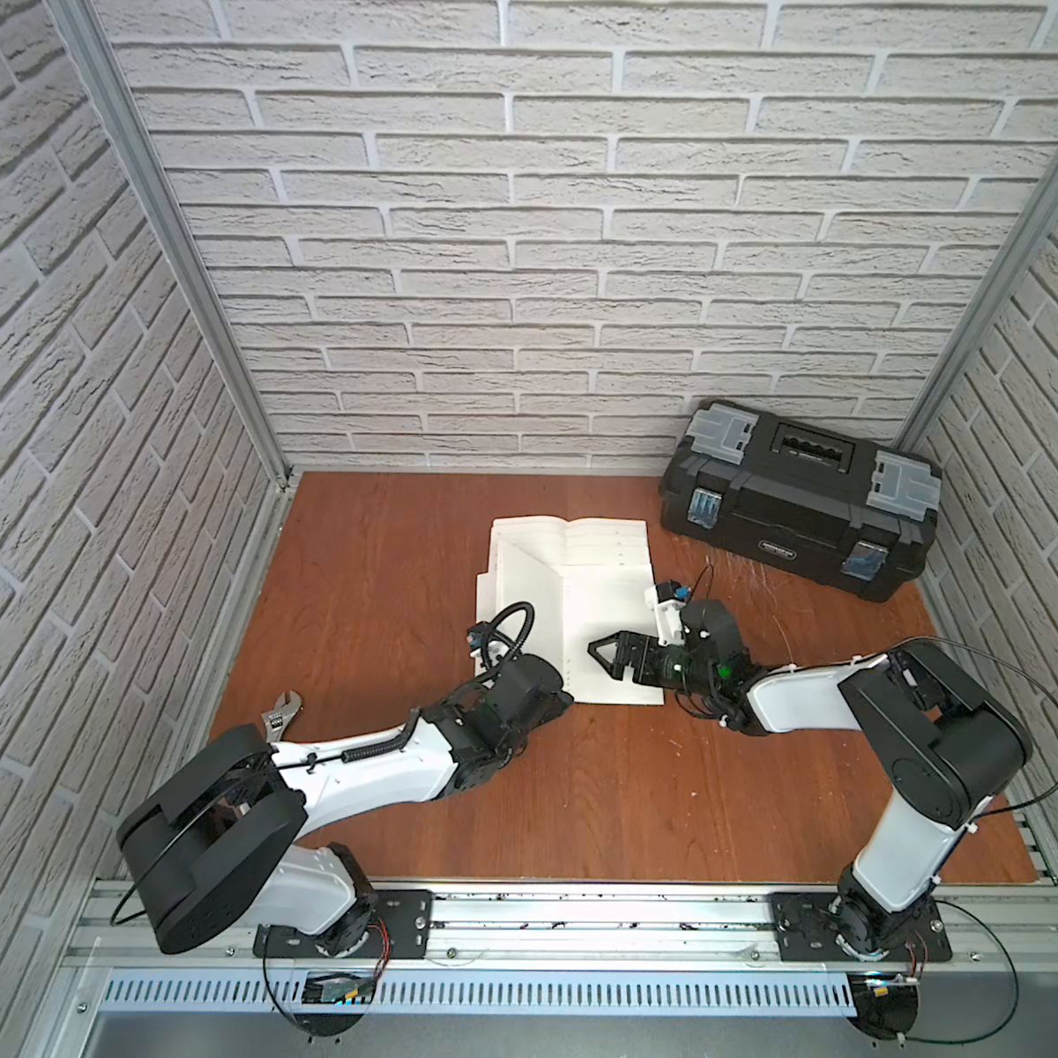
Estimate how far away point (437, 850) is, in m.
0.811
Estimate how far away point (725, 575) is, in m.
1.085
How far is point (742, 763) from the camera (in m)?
0.885
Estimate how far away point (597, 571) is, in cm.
106.9
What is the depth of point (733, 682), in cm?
77.1
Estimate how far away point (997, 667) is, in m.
0.970
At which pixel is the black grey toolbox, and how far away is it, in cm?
(848, 516), 94.6 cm
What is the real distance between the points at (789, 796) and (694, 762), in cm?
13.0
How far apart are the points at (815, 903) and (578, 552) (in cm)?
59.6
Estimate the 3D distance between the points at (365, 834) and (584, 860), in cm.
28.1
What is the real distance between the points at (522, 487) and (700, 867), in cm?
69.7
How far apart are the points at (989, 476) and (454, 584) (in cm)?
86.2
